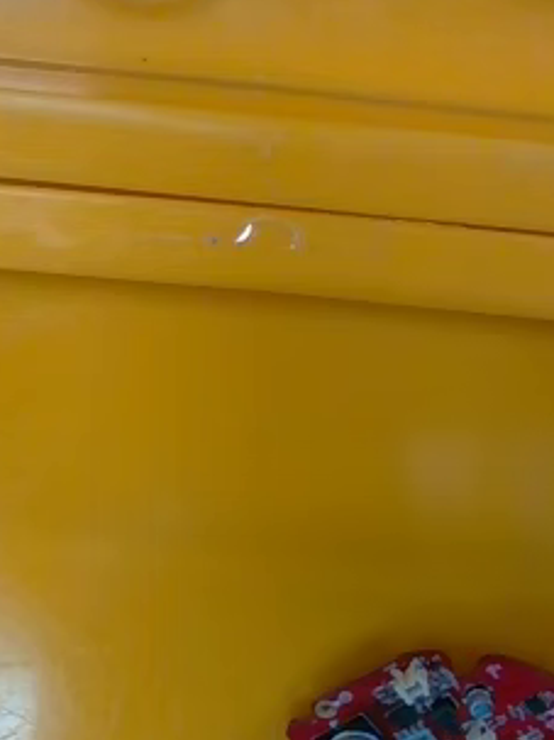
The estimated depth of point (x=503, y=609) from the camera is 28 centimeters.
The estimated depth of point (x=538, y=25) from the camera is 23 centimeters.
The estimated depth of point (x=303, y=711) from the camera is 28 centimeters.
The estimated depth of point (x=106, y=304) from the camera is 24 centimeters.
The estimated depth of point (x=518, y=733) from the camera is 27 centimeters.
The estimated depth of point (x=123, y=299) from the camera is 24 centimeters.
